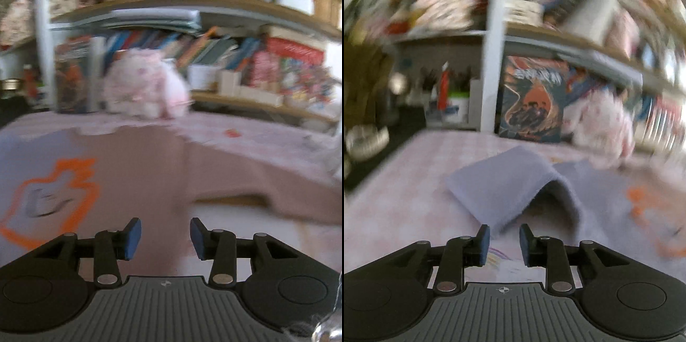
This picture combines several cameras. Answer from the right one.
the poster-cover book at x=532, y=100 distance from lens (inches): 19.9
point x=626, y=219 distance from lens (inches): 10.2
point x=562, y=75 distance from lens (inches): 19.0
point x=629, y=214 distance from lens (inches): 10.6
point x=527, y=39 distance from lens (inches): 21.6
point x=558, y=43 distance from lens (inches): 21.1
